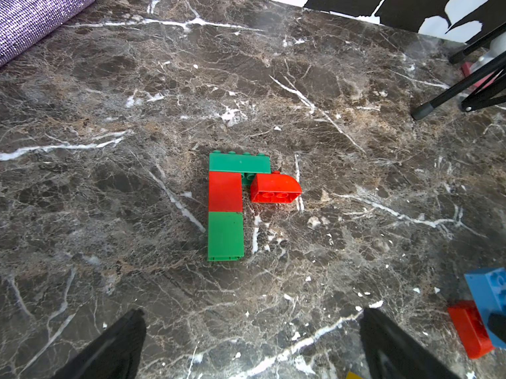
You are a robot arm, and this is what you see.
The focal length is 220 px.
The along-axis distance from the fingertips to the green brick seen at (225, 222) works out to 10.7 centimeters.
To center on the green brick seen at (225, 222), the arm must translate left.
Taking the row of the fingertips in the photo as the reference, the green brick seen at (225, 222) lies above it.
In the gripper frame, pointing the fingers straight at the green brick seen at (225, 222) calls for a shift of 2.2 centimeters left and 2.6 centimeters down.
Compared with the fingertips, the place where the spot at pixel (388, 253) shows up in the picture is higher.
